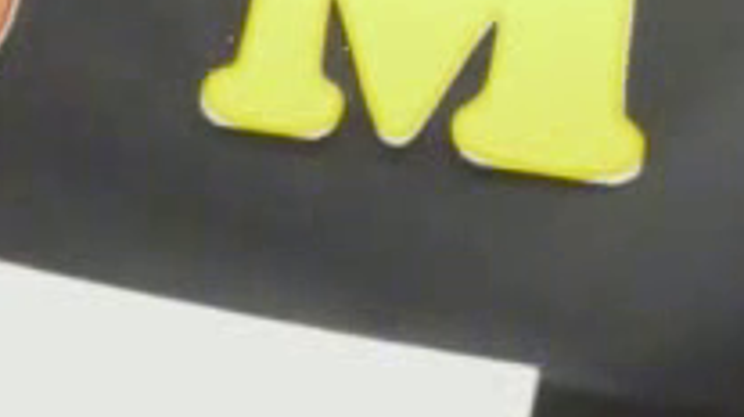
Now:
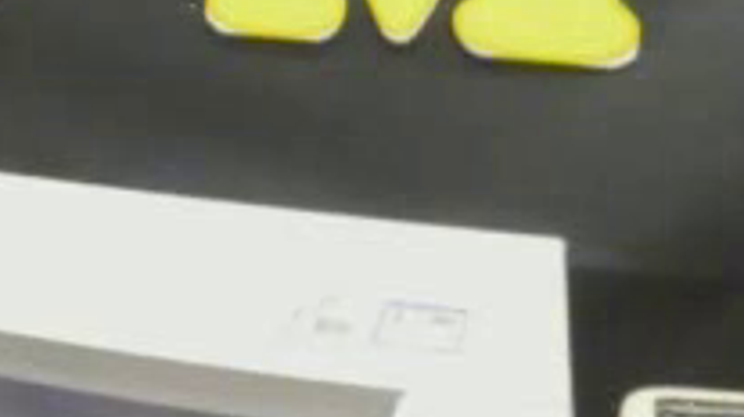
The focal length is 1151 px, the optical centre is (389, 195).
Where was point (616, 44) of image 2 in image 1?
[618, 160]
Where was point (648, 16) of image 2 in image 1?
[653, 131]
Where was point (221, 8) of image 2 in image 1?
[216, 99]
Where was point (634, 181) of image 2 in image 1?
[626, 303]
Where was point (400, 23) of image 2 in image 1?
[397, 125]
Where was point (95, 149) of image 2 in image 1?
[82, 234]
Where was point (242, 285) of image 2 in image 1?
[186, 401]
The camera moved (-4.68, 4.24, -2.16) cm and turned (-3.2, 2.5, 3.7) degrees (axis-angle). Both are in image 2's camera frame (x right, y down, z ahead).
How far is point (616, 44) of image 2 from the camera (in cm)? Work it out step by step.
Match in image 1: (618, 160)
Lens distortion: too large to triangulate
Estimated depth ~ 91.0 cm
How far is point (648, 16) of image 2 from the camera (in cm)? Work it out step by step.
Match in image 1: (653, 131)
Lens distortion: too large to triangulate
Estimated depth ~ 90.2 cm
